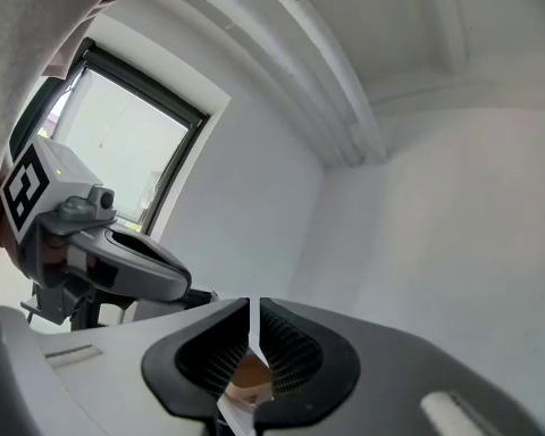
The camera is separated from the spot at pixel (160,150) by 96.6 centimeters.
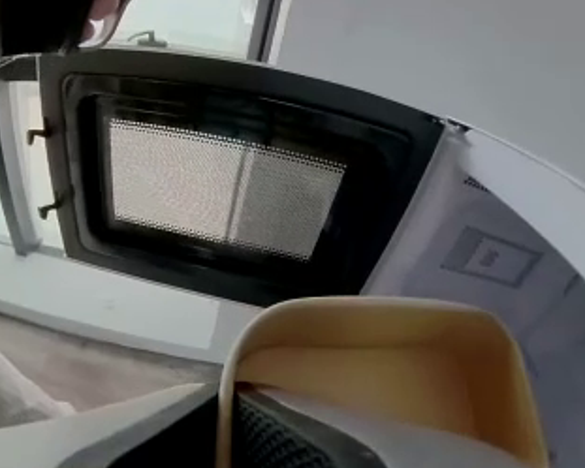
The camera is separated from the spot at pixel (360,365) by 14.1 centimeters.
